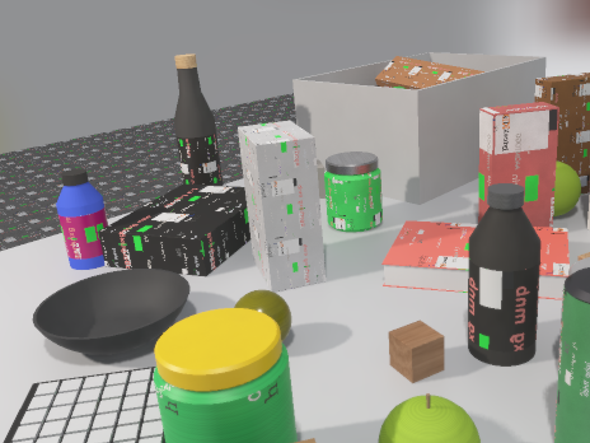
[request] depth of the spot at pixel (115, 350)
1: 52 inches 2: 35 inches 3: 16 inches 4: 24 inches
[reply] 4
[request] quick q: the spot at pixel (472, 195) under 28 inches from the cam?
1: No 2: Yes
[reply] 1
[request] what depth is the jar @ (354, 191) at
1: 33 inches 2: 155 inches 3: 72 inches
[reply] 1
